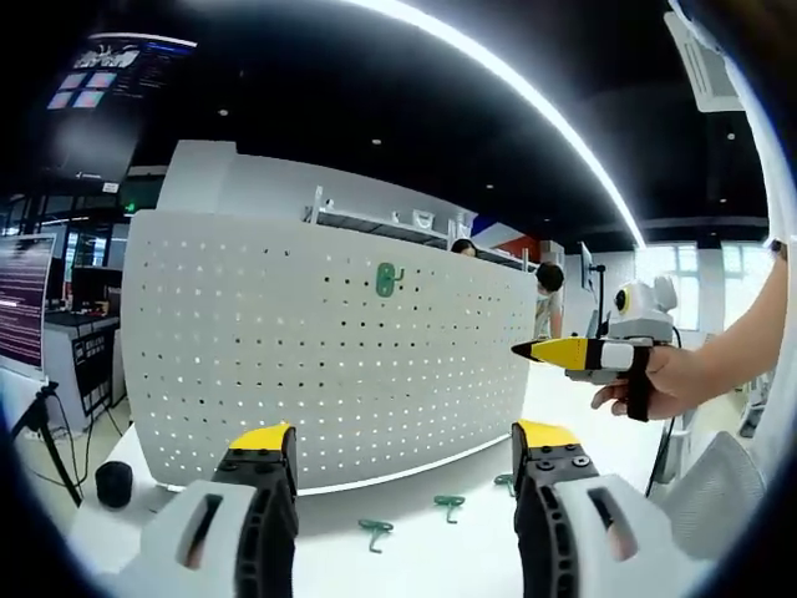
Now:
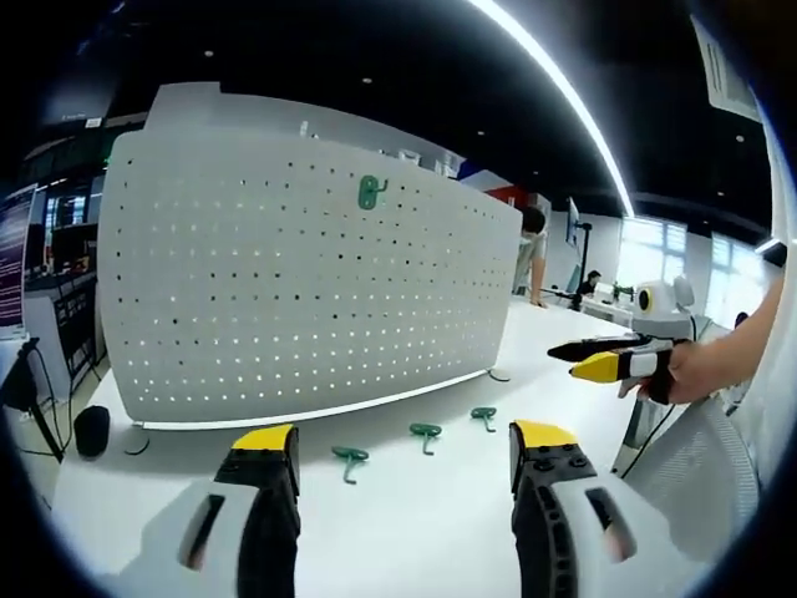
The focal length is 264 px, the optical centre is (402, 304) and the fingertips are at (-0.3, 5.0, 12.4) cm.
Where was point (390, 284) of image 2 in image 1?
[411, 366]
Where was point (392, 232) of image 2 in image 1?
[411, 316]
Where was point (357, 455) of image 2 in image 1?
[382, 527]
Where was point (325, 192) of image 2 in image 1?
[344, 282]
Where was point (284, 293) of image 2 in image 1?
[308, 380]
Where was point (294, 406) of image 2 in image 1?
[319, 480]
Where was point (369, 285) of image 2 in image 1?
[390, 369]
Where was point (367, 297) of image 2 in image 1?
[389, 380]
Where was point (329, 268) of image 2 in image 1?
[350, 354]
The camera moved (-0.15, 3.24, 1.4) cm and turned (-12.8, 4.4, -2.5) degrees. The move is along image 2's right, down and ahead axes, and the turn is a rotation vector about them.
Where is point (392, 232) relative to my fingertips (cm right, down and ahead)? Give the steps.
Match in image 1: (411, 316)
Lens distortion: too large to triangulate
Depth by eye ≈ 34.8 cm
Right of the camera ≈ -1.2 cm
Down from the camera ≈ -9.7 cm
Offset = (right, down, depth) - fingertips = (-1.2, -9.7, 34.8) - (-0.3, 5.0, 12.4) = (-0.9, -14.7, 22.4) cm
Between the fingers? no
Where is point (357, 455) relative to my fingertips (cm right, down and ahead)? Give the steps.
Match in image 1: (382, 527)
Lens distortion: too large to triangulate
Depth by eye ≈ 27.6 cm
Right of the camera ≈ -5.4 cm
Down from the camera ≈ 18.2 cm
Offset = (right, down, depth) - fingertips = (-5.4, 18.2, 27.6) - (-0.3, 5.0, 12.4) = (-5.1, 13.2, 15.2) cm
Between the fingers? no
